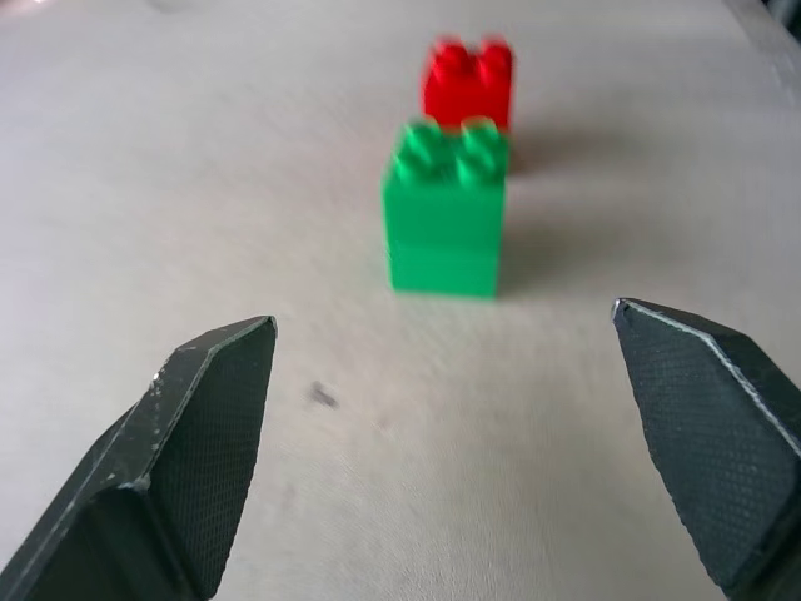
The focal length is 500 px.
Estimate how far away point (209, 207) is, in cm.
22.5
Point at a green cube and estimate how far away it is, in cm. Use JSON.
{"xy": [446, 180], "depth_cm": 16.0}
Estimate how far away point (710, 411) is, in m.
0.071
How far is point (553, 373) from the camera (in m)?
0.158
